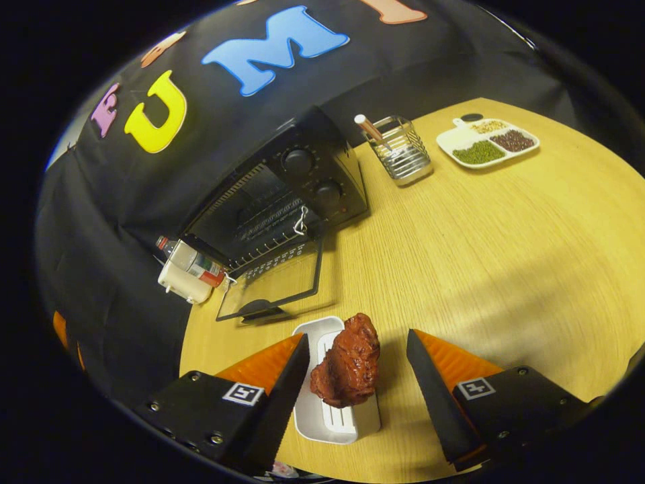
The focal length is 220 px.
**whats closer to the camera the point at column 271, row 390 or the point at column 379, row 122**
The point at column 271, row 390.

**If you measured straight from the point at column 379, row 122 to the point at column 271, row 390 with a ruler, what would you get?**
396 millimeters.

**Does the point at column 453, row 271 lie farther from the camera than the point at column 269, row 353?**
Yep.

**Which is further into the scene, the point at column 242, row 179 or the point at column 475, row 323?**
The point at column 242, row 179.

